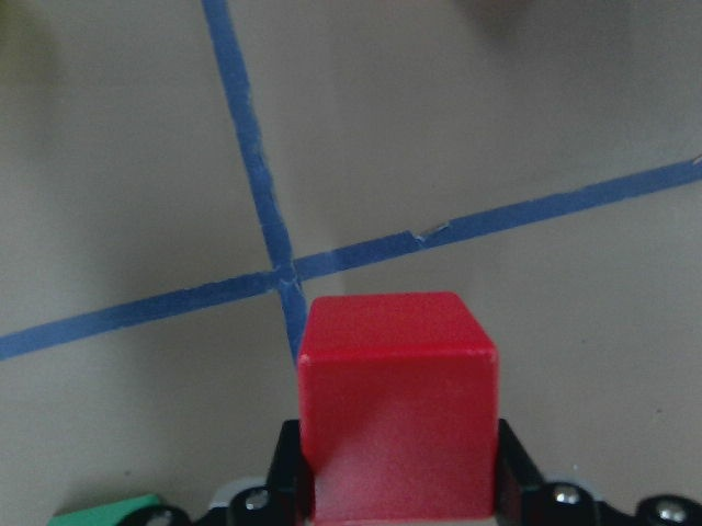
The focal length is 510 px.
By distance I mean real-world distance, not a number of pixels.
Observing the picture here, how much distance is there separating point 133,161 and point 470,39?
0.457ft

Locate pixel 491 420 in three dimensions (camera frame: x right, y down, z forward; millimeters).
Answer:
(36, 41, 135)

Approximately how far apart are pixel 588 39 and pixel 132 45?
0.176 meters

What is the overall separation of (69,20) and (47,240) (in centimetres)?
8.3

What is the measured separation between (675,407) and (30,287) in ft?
0.949

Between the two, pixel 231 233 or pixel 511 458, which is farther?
pixel 231 233

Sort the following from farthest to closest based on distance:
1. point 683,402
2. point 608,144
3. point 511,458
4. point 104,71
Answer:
point 683,402, point 608,144, point 104,71, point 511,458

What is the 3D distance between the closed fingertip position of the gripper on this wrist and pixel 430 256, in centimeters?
8.4

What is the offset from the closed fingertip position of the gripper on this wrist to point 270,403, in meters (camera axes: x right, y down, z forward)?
(-0.049, 0.003, 0.062)

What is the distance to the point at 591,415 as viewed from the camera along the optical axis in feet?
0.774

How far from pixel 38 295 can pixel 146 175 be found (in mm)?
66

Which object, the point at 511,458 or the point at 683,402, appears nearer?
the point at 511,458

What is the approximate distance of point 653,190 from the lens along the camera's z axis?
21.6 cm

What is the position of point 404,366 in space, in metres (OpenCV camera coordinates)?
(0.013, 0.026, 0.133)

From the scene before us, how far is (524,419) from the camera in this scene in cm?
23.3

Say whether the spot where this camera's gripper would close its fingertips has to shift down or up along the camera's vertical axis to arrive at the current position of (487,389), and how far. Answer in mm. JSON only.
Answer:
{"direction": "up", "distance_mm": 25}

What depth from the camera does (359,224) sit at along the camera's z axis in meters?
0.209

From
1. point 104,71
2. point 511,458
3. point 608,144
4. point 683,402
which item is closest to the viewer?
point 511,458

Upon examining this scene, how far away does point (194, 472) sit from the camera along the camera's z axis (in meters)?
0.226

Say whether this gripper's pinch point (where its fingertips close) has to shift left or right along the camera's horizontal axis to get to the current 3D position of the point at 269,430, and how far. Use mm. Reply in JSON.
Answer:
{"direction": "left", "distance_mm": 50}

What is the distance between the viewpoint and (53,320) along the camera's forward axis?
8.18 inches

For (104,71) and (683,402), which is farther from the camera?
(683,402)

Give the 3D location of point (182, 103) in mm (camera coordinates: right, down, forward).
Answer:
(-66, -62, 195)

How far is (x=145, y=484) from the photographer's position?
22.6 centimetres

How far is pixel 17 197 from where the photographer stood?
19.7 centimetres

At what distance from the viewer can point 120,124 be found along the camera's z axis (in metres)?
0.195

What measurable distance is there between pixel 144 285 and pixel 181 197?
40mm
